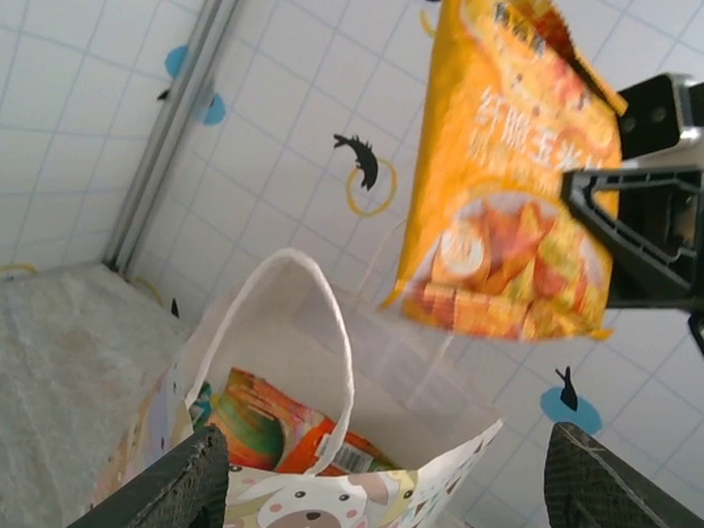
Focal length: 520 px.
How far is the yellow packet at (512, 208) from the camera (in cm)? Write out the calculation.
Physical size ≈ 13.9 cm
Endpoints: (489, 335), (551, 3)
Size in the image = √((551 - 489)² + (335 - 3)²) = 338 px
Depth = focal length · physical size / size in the image = 520 · 13.9 / 338 = 21.4 cm
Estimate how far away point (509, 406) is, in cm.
68.6
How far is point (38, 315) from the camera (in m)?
0.59
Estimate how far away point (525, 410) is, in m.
0.68
